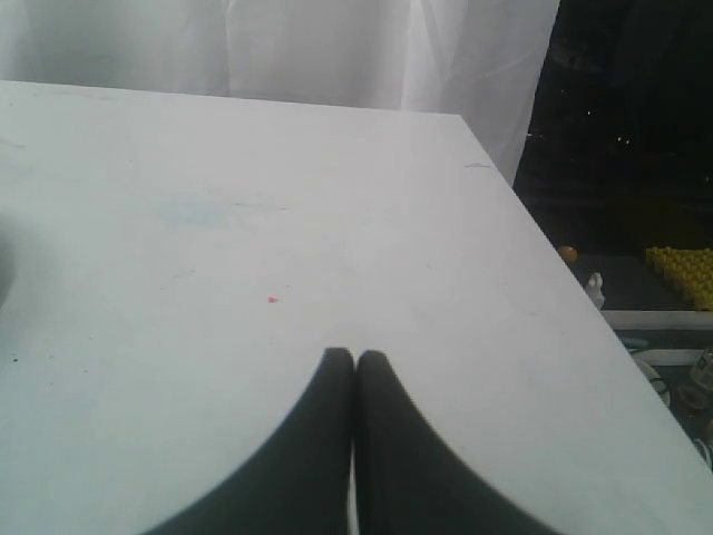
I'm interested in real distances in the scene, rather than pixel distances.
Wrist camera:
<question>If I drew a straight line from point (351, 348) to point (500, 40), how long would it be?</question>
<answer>About 0.505 m apart.</answer>
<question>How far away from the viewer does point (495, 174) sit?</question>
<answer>Somewhere near 0.592 m.</answer>
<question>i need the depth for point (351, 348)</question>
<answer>0.357 m, roughly.</answer>
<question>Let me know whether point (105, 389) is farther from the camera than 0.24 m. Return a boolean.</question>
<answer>true</answer>
